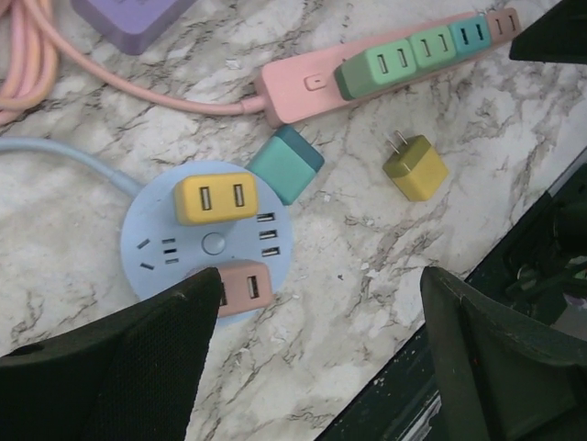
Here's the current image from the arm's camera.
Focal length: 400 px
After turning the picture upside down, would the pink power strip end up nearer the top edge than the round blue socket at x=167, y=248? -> No.
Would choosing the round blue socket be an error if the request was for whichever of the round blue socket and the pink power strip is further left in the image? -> No.
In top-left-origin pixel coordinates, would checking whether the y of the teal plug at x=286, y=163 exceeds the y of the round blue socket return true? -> No.
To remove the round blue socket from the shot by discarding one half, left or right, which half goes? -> Left.
